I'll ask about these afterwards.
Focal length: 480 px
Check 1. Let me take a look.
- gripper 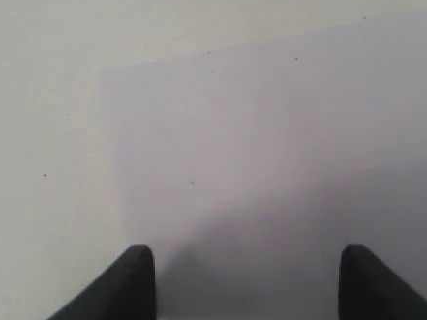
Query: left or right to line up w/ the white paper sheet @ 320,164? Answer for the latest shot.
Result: right
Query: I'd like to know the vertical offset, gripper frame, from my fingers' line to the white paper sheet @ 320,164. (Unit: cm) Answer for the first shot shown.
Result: up 2
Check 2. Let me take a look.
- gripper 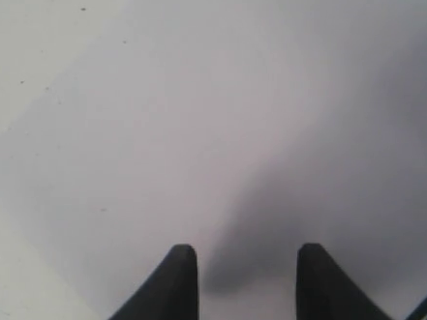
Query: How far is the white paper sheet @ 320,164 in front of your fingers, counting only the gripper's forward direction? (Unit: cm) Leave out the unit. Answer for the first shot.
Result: 3
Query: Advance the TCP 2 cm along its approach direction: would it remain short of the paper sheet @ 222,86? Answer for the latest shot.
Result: Yep.
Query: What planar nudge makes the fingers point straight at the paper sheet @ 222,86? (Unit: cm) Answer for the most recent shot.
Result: left 1, then up 4
